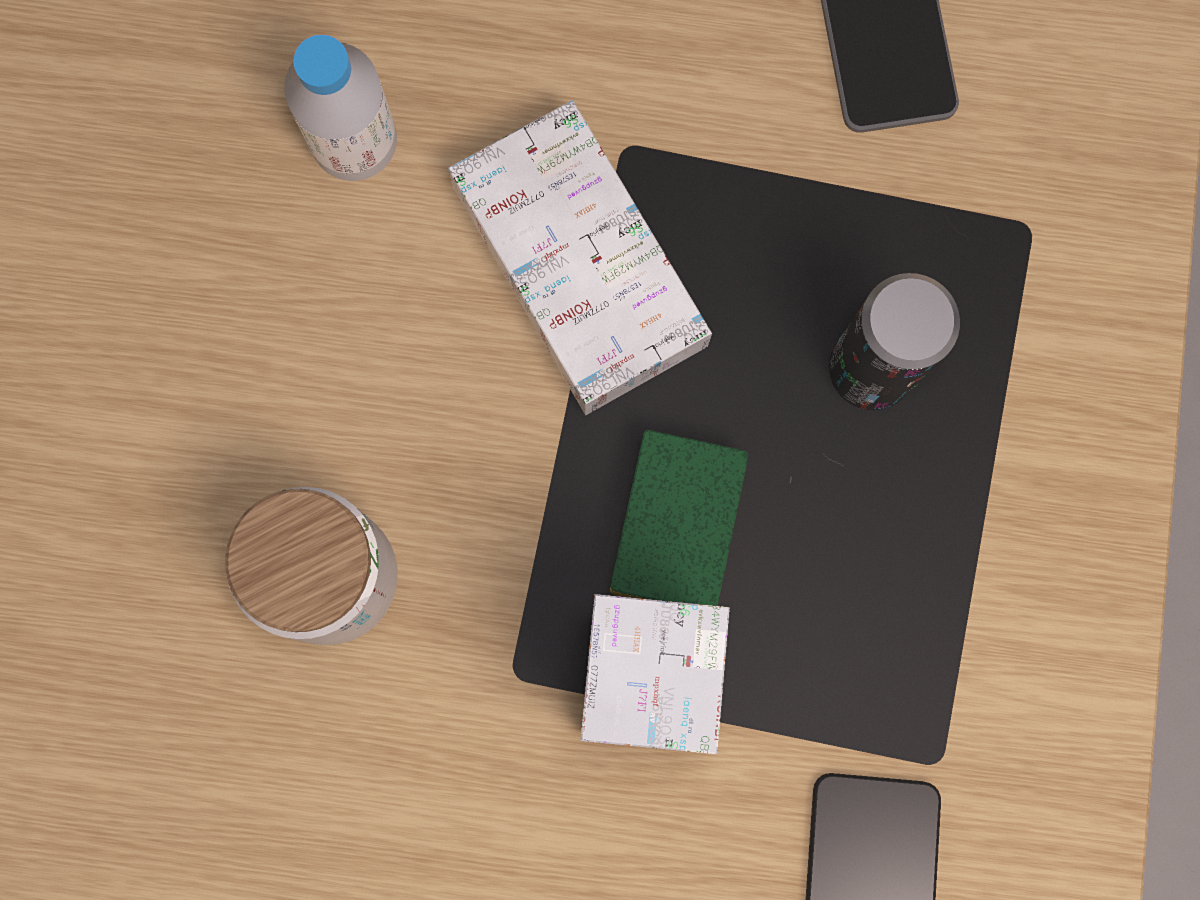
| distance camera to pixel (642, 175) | 104.9 cm |
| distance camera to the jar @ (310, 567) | 89.5 cm |
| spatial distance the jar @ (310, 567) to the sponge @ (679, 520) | 22.0 cm |
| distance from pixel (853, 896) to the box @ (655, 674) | 25.3 cm |
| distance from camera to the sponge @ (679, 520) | 98.3 cm |
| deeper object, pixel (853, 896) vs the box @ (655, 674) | pixel (853, 896) |
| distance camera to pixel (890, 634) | 100.7 cm |
